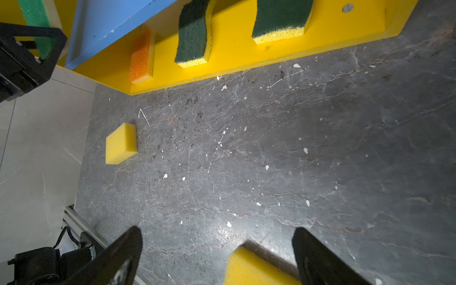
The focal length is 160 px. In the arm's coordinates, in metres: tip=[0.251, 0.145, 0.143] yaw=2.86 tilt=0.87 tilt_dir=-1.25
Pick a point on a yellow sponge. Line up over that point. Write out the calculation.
Yellow sponge: pixel (249, 269)
Going straight down, the gripper lands at: (274, 204)
Gap right in the picture ≈ -0.028 m
Gap up in the picture ≈ -0.068 m
Picture right, in the arm's axes = (cos(yaw), sin(yaw)) = (cos(2.86), sin(2.86)) = (-0.961, 0.278)
Picture up, in the arm's axes = (-sin(yaw), cos(yaw)) = (-0.278, -0.961)
Move = gap right × picture right + gap up × picture up = -0.028 × (-0.961, 0.278) + (-0.068) × (-0.278, -0.961) = (0.046, 0.058) m
Target = tip + move = (0.251, 0.145) + (0.046, 0.058) = (0.297, 0.203) m
Length of the move = √(0.046² + 0.058²) = 0.074 m
Lined up to begin with (within 0.02 m)? 0.074 ≥ 0.02, so no
